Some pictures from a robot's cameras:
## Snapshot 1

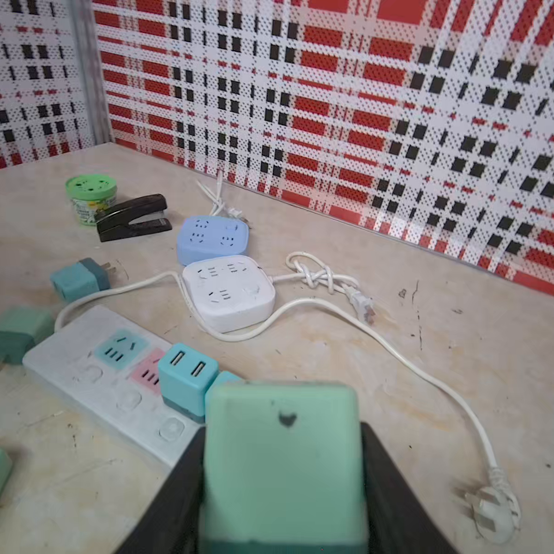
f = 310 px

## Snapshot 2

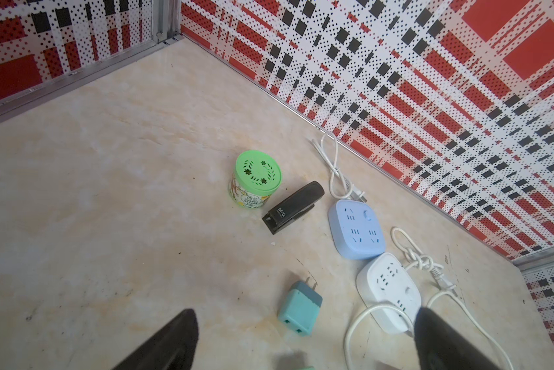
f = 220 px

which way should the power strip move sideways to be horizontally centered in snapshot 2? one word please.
left
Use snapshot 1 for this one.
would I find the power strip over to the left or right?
left
